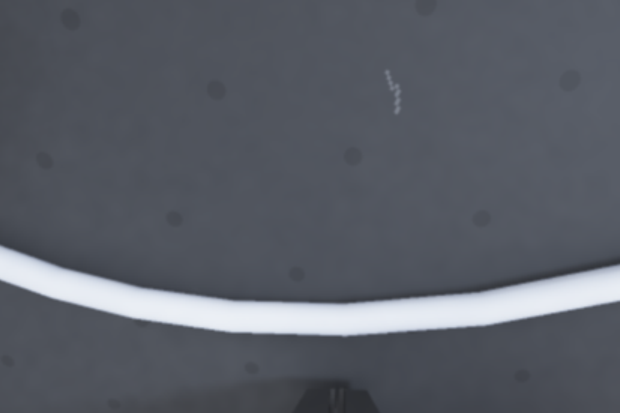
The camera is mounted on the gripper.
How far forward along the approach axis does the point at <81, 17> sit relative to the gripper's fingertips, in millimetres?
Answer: 23 millimetres
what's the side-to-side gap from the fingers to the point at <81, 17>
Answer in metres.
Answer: Left: 0.042 metres
